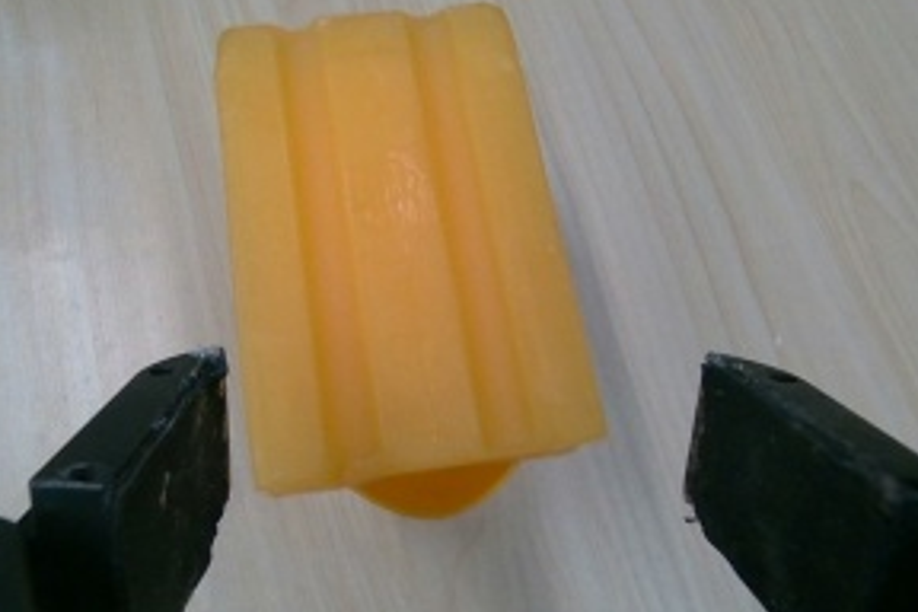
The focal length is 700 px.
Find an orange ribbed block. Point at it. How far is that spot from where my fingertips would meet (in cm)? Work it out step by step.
Where the fingertips would meet: at (445, 381), depth ≈ 11.2 cm
Orange ribbed block: at (419, 364), depth ≈ 14.0 cm
Ahead = object depth − fingertip depth = 14.0 − 11.2 = 2.8 cm
Right of the fingertips ≈ -0.3 cm
Down from the fingertips ≈ -0.2 cm
Straight-line distance = √(ahead² + right² + down²) = √(2.8² + (-0.3)² + (-0.2)²) = 2.8 cm
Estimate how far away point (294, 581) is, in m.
0.209
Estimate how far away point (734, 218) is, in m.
0.247
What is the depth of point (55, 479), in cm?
6.5
